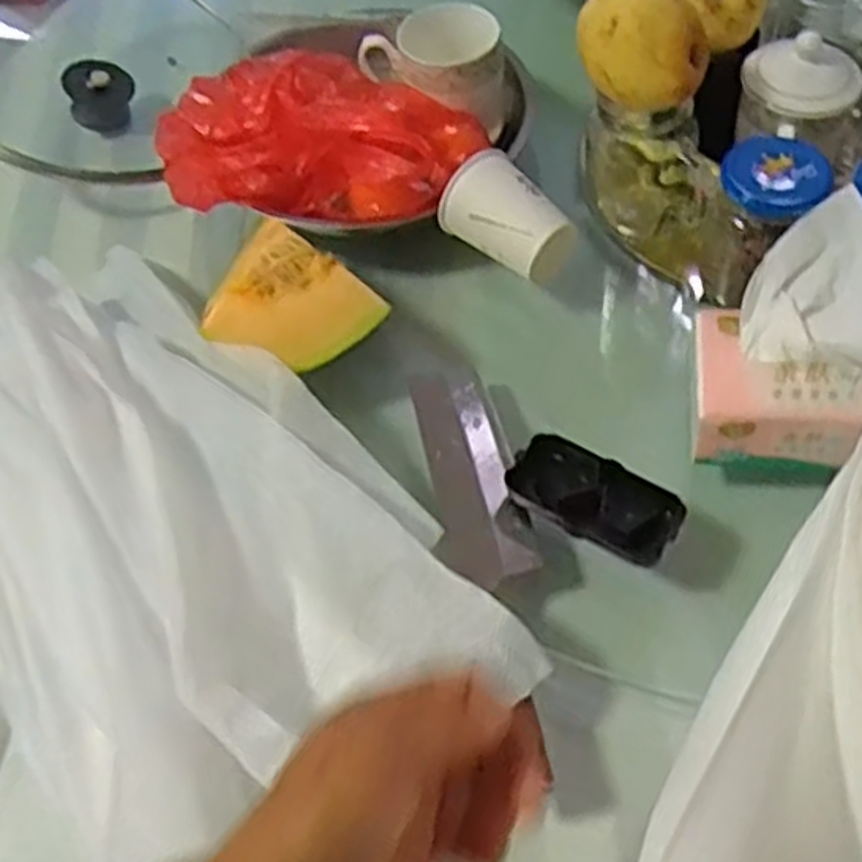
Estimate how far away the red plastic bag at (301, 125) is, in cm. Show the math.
Edge pixels: (158, 119), (491, 146)
Actual span ~ 25.8 cm
Span in pixels = sqrt((491 - 158)**2 + (146 - 119)**2) = 334 px
Focal length ~ 970 px
Depth = focal length * actual span / span in pixels = 970 * 25.8 / 334 = 74.9 cm
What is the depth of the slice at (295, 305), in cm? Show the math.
Edge pixels: (239, 252), (367, 336)
Actual span ~ 10.6 cm
Span in pixels = sqrt((367 - 239)**2 + (336 - 252)**2) = 153 px
Depth = focal length * actual span / span in pixels = 970 * 10.6 / 153 = 67.2 cm
